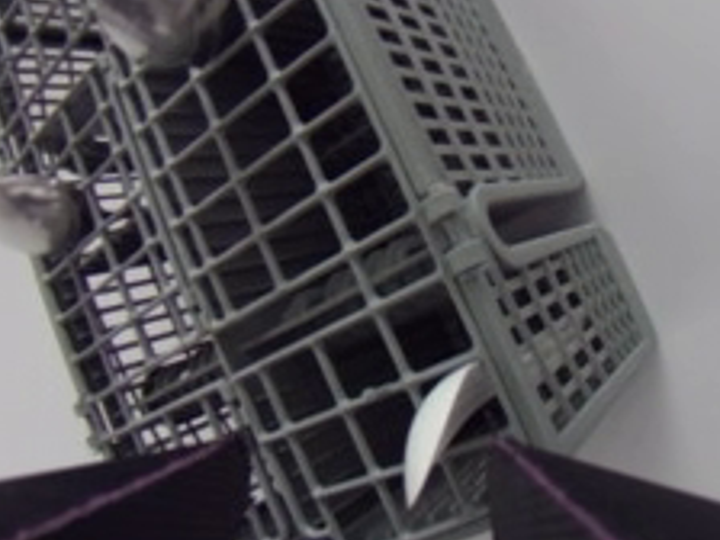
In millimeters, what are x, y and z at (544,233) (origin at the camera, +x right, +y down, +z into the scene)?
(54, -11, 208)

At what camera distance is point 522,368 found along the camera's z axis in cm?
14.4

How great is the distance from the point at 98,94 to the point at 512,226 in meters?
0.123

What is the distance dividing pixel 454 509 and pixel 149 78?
0.430 feet

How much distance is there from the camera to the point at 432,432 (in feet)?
0.459

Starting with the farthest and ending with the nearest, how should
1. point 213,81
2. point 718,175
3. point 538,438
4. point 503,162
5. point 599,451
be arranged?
point 599,451 > point 718,175 > point 503,162 > point 213,81 > point 538,438

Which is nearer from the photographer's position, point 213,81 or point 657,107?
point 213,81

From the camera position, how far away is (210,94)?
172mm

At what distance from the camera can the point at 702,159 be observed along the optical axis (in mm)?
220

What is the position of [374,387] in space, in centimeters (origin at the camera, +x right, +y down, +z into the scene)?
(0.3, 2.6, 15.9)

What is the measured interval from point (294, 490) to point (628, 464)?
137 millimetres

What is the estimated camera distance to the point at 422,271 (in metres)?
0.153

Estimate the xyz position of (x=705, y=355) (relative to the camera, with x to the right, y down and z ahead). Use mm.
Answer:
(117, 29, 228)

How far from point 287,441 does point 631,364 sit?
105 mm

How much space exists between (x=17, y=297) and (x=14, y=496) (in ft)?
1.486

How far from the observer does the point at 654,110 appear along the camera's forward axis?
22.6cm

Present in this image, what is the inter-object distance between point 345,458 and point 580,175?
0.133 meters

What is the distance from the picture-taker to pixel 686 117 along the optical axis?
220mm

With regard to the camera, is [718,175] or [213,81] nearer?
[213,81]

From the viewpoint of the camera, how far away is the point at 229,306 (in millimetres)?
177

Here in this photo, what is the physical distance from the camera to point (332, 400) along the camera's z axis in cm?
16.7

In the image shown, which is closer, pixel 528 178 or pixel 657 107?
pixel 528 178

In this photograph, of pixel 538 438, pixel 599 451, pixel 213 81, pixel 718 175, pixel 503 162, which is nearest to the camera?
pixel 538 438
